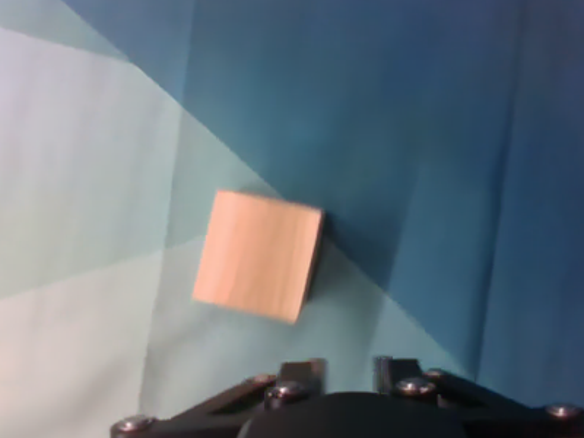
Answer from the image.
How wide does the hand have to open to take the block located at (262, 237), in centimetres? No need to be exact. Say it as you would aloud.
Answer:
six centimetres
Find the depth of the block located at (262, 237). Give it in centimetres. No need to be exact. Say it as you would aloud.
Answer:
thirty-five centimetres
